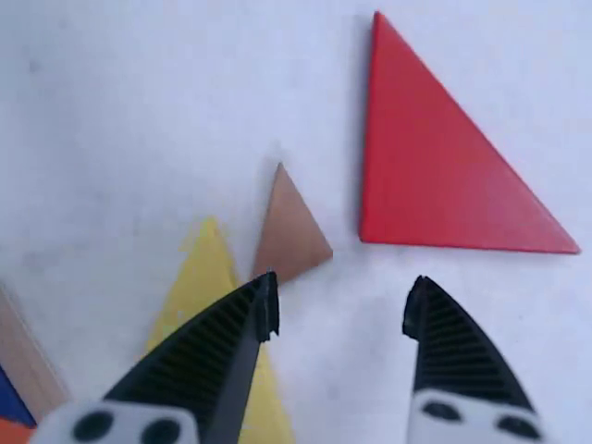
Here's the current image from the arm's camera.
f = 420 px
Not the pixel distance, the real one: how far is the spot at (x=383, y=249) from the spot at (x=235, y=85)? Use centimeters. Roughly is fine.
Estimated: 7 cm.
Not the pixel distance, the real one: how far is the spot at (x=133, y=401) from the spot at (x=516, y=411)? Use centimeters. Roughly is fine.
Estimated: 7 cm.
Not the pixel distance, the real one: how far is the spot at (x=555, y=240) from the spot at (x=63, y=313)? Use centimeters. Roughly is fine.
Estimated: 17 cm.
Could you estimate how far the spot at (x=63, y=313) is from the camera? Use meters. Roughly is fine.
I'd estimate 0.15 m.
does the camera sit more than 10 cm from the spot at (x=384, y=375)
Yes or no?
Yes
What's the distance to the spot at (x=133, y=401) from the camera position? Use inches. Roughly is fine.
Around 3 in.
